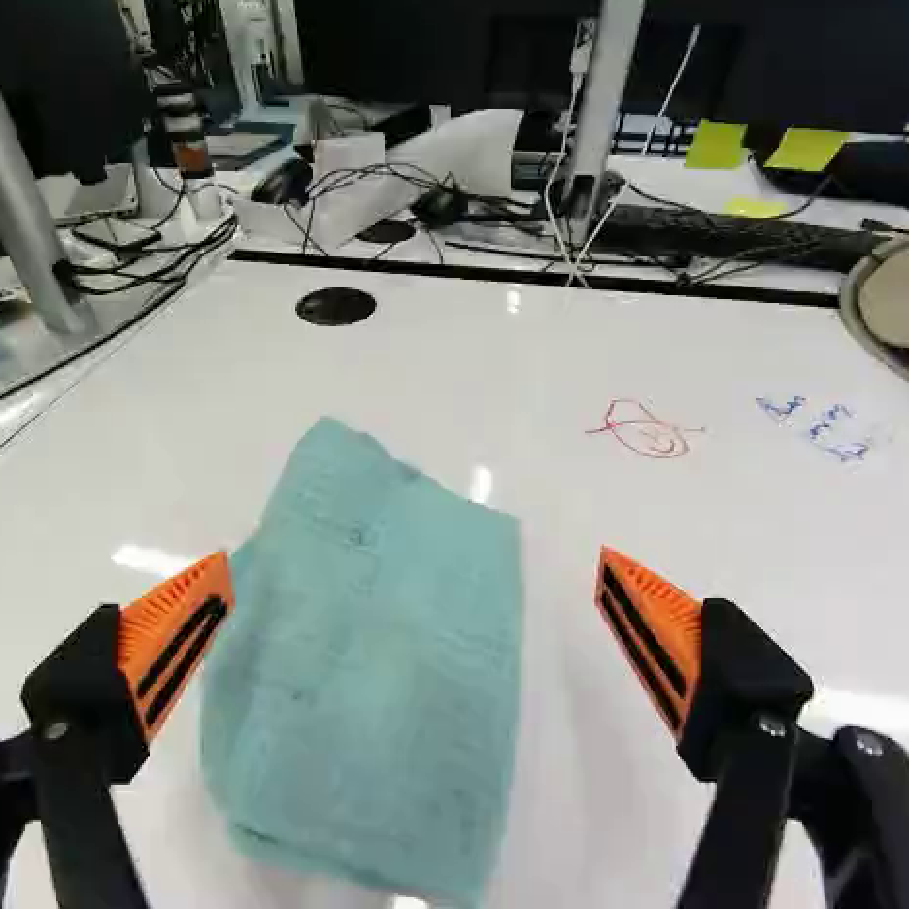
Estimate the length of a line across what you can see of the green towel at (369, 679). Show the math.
Actual span ~ 18.9 cm
Edges: (327, 871), (416, 470)
Span in the image = sqrt((416 - 327)**2 + (871 - 470)**2) = 411 px
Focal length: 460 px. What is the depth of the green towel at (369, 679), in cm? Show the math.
Distance from the camera = focal length * actual span / span in the image = 460 * 18.9 / 411 = 21.2 cm
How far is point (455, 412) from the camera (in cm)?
37.9
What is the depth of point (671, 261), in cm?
56.4
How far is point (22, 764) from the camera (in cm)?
10.1
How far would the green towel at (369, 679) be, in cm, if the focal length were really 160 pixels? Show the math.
Distance from the camera = focal length * actual span / span in the image = 160 * 18.9 / 411 = 7.4 cm
